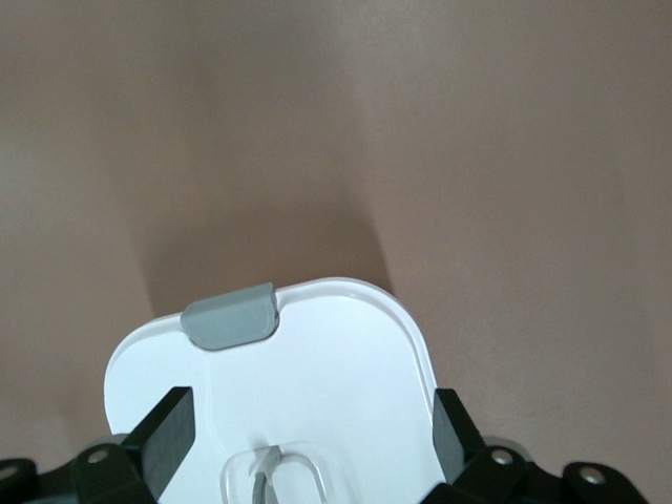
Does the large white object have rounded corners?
Yes, it does
Could you estimate how far the lid at (315, 368) is from the camera? Round it. Reply in plain English.
Estimated at 10 inches.
How far is the spot at (232, 316) from me, looking through this camera? Round it. Reply in plain English.
10 inches.
So how far away from us is point (496, 395) in this picture? Round it. Reply in plain English.
Close to 16 inches.
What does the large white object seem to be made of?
Plastic
Depth of point (543, 239) from the viewer? Round it. Reply in plain English.
Close to 15 inches.
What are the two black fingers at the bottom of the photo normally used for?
Gripping and holding objects
